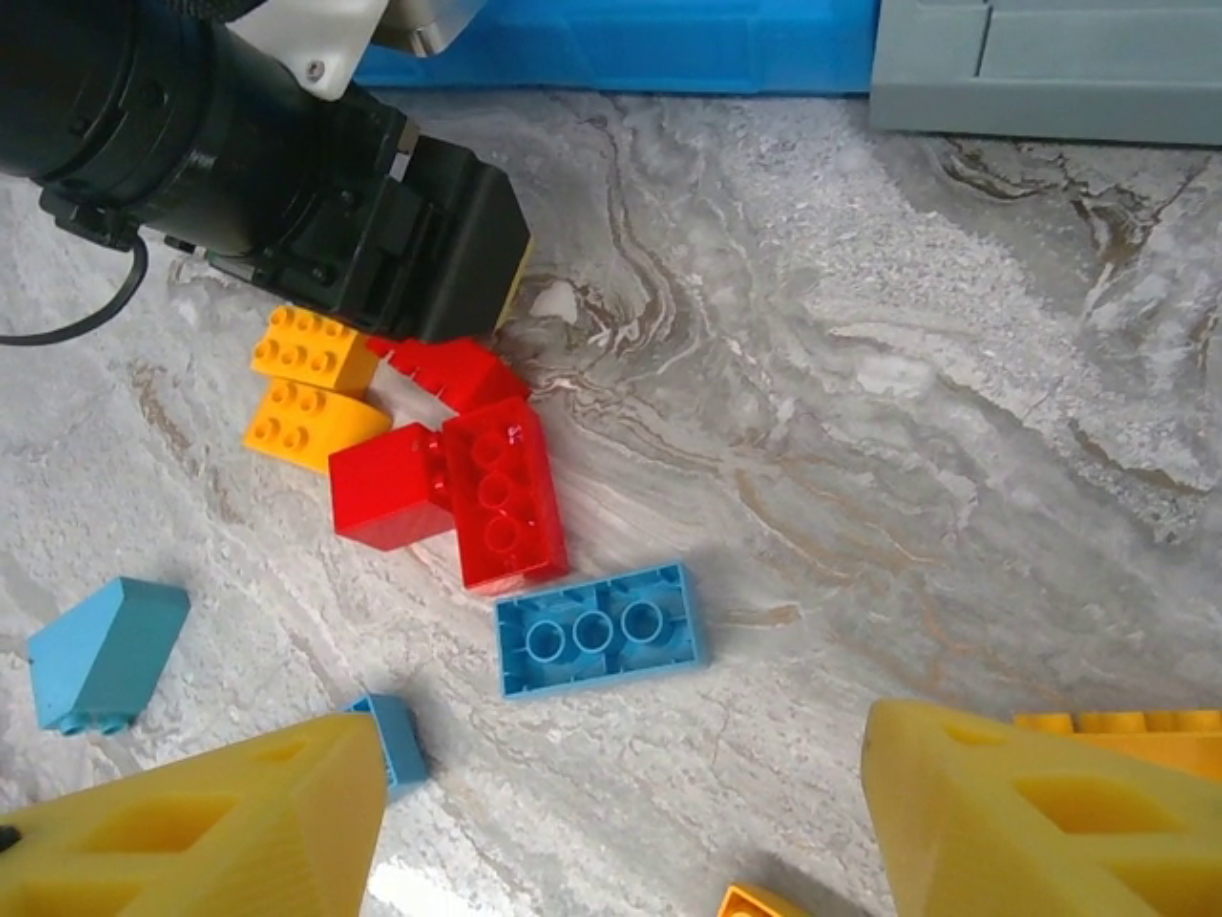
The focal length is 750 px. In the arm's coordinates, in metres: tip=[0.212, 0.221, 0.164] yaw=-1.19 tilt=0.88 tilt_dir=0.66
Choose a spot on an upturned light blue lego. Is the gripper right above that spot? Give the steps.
Upturned light blue lego: at (596, 627)
Spot straight below the gripper: (778, 753)
Offset right in the picture ≈ -0.051 m
Offset up in the picture ≈ 0.039 m
Picture right, in the arm's axes = (cos(yaw), sin(yaw)) = (cos(-1.19), sin(-1.19)) = (0.372, -0.928)
Picture up, in the arm's axes = (-sin(yaw), cos(yaw)) = (0.928, 0.372)
Move = offset right · picture right + offset up · picture up = -0.051 · (0.372, -0.928) + 0.039 · (0.928, 0.372) = (0.017, 0.062) m
New position = tip + move = (0.212, 0.221) + (0.017, 0.062) = (0.229, 0.283) m
Distance to move = √(0.017² + 0.062²) = 0.064 m
Lined up (within 0.02 m)? 0.064 ≥ 0.02, so no
